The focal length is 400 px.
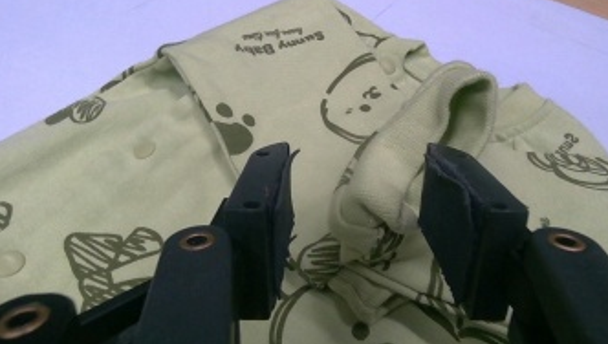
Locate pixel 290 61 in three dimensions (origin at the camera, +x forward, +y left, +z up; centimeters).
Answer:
(20.5, 0.7, 5.7)

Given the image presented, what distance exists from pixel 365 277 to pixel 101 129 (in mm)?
126

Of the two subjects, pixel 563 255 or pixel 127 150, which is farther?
pixel 127 150

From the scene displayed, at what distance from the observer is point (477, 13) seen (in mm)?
272

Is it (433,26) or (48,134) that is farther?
(433,26)

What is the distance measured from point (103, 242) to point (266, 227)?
9.4 centimetres

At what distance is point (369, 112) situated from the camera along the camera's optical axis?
19.1 cm

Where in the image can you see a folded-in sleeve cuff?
(414, 129)

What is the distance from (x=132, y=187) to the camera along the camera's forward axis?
0.158 metres

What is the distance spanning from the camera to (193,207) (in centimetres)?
15.7

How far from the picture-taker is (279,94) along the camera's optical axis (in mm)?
193

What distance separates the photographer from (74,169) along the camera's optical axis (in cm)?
16.2

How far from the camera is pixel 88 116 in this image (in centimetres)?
17.6

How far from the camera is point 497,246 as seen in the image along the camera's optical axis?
7.3cm

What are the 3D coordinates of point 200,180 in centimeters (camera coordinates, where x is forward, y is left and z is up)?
(16.4, 4.2, -0.3)

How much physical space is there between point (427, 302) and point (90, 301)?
11.1 centimetres

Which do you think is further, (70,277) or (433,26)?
(433,26)

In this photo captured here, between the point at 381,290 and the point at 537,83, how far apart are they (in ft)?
0.572
